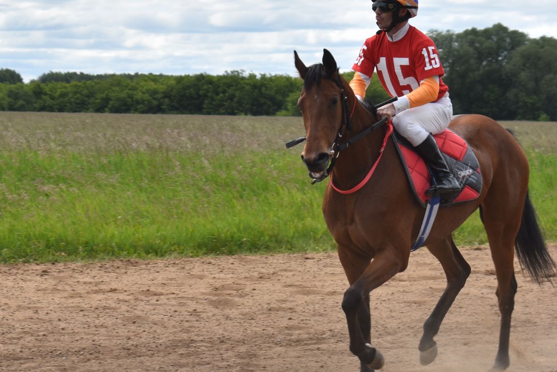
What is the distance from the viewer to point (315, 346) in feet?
44.0

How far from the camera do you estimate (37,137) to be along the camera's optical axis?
119 ft

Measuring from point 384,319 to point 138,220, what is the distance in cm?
803

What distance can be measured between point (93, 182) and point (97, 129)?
1720 cm

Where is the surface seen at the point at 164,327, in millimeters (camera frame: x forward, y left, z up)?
(14334, 942, -1171)

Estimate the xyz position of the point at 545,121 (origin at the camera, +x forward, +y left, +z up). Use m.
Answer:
(76.17, -11.63, 2.81)

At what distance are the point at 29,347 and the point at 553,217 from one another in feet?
45.8

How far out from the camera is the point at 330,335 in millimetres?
14048

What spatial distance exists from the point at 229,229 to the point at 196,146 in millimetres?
12374

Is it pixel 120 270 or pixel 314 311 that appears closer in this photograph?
pixel 314 311

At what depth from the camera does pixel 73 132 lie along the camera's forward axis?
40.3 m

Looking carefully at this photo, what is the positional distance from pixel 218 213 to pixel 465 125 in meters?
10.1

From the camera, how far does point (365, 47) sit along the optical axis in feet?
41.4

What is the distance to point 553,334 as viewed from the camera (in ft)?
47.7

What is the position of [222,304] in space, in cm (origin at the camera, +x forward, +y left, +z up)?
(1597, 51, -110)

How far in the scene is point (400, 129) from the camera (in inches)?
479

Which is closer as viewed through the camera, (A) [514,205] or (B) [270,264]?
(A) [514,205]

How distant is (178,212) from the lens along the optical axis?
23.9 meters

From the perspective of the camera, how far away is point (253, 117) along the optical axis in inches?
3036

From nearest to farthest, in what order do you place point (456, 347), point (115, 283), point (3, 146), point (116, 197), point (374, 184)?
1. point (374, 184)
2. point (456, 347)
3. point (115, 283)
4. point (116, 197)
5. point (3, 146)

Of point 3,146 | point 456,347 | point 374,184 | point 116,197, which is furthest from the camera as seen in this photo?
point 3,146

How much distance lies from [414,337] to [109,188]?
12.5 m

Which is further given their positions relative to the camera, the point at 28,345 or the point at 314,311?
the point at 314,311
